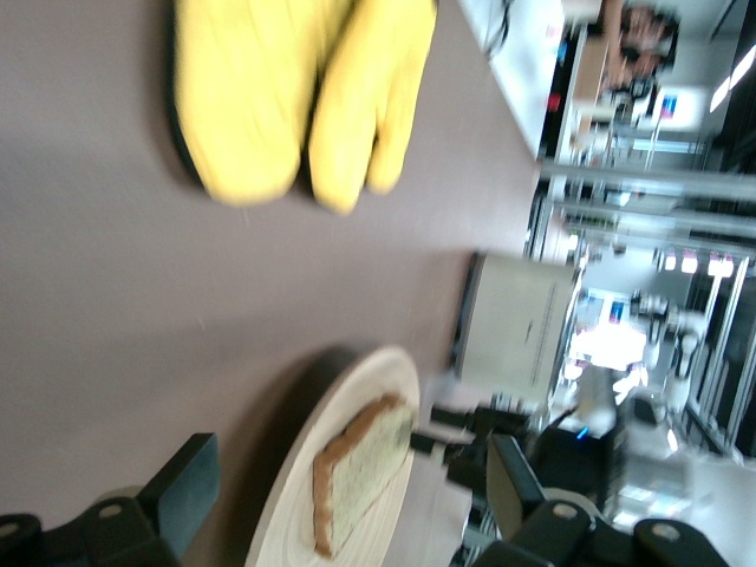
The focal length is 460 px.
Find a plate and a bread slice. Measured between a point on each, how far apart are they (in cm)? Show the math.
Plate: at (274, 532), depth ≈ 29.6 cm
Bread slice: at (360, 460), depth ≈ 39.9 cm
Gap in the image plane ≈ 5.2 cm
Depth gap = 39.9 - 29.6 = 10.3 cm
Distance = sqrt(gap in the image plane^2 + depth gap^2) = sqrt(5.2^2 + 10.3^2) = 11.5 cm
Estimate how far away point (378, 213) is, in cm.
42.7
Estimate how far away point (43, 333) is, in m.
0.175
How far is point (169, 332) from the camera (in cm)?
23.1
